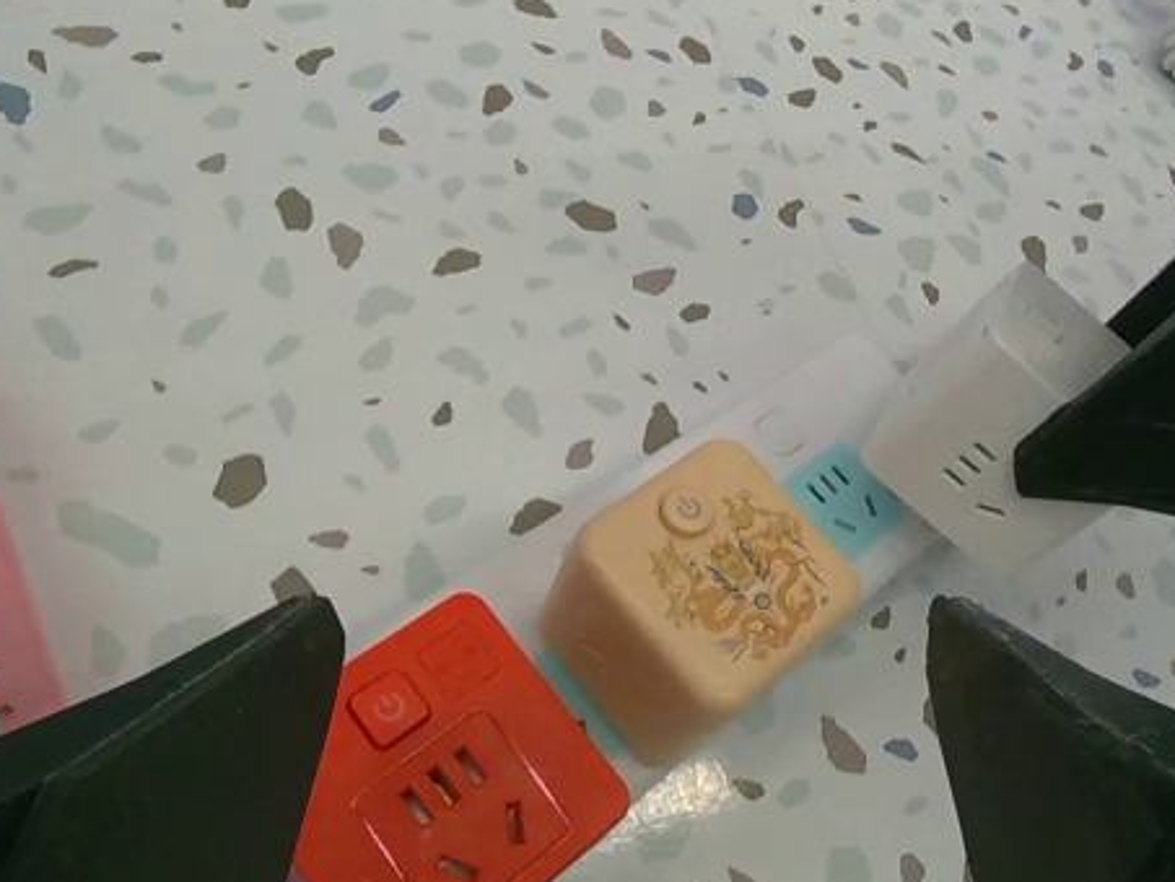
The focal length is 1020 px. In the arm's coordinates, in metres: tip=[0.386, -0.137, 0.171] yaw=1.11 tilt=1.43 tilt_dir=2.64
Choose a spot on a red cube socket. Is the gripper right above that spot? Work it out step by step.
Red cube socket: pixel (457, 792)
Where the gripper would land: (549, 755)
Offset right in the picture ≈ -0.017 m
Offset up in the picture ≈ -0.008 m
Picture right, in the arm's axes = (cos(yaw), sin(yaw)) = (cos(1.11), sin(1.11)) = (0.445, 0.896)
Picture up, in the arm's axes = (-sin(yaw), cos(yaw)) = (-0.896, 0.445)
Move = offset right × picture right + offset up × picture up = -0.017 × (0.445, 0.896) + (-0.008) × (-0.896, 0.445) = (0.000, -0.019) m
Target = tip + move = (0.386, -0.137) + (0.000, -0.019) = (0.386, -0.156) m
Length of the move = √(0.000² + (-0.019)²) = 0.019 m
Lined up (within 0.02 m)? 0.019 < 0.02, so yes
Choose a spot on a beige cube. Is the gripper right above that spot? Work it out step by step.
Beige cube: pixel (696, 592)
Where the gripper would land: (549, 755)
Offset right in the picture ≈ 0.032 m
Offset up in the picture ≈ 0.042 m
Picture right, in the arm's axes = (cos(yaw), sin(yaw)) = (cos(1.11), sin(1.11)) = (0.445, 0.896)
Picture up, in the arm's axes = (-sin(yaw), cos(yaw)) = (-0.896, 0.445)
Move = offset right × picture right + offset up × picture up = 0.032 × (0.445, 0.896) + 0.042 × (-0.896, 0.445) = (-0.023, 0.047) m
Target = tip + move = (0.386, -0.137) + (-0.023, 0.047) = (0.363, -0.090) m
Length of the move = √((-0.023)² + 0.047²) = 0.052 m
Lined up (within 0.02 m)? 0.052 ≥ 0.02, so no
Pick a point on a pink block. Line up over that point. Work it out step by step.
Pink block: pixel (22, 670)
Where the gripper would land: (549, 755)
Offset right in the picture ≈ -0.118 m
Offset up in the picture ≈ 0.027 m
Picture right, in the arm's axes = (cos(yaw), sin(yaw)) = (cos(1.11), sin(1.11)) = (0.445, 0.896)
Picture up, in the arm's axes = (-sin(yaw), cos(yaw)) = (-0.896, 0.445)
Move = offset right × picture right + offset up × picture up = -0.118 × (0.445, 0.896) + 0.027 × (-0.896, 0.445) = (-0.077, -0.094) m
Target = tip + move = (0.386, -0.137) + (-0.077, -0.094) = (0.309, -0.231) m
Length of the move = √((-0.077)² + (-0.094)²) = 0.122 m
Lined up to begin with (within 0.02 m)? 0.122 ≥ 0.02, so no
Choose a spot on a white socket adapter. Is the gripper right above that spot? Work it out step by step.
White socket adapter: pixel (1028, 346)
Where the gripper would land: (549, 755)
Offset right in the picture ≈ 0.116 m
Offset up in the picture ≈ 0.110 m
Picture right, in the arm's axes = (cos(yaw), sin(yaw)) = (cos(1.11), sin(1.11)) = (0.445, 0.896)
Picture up, in the arm's axes = (-sin(yaw), cos(yaw)) = (-0.896, 0.445)
Move = offset right × picture right + offset up × picture up = 0.116 × (0.445, 0.896) + 0.110 × (-0.896, 0.445) = (-0.047, 0.153) m
Target = tip + move = (0.386, -0.137) + (-0.047, 0.153) = (0.339, 0.016) m
Length of the move = √((-0.047)² + 0.153²) = 0.160 m
Lined up (within 0.02 m)? 0.160 ≥ 0.02, so no
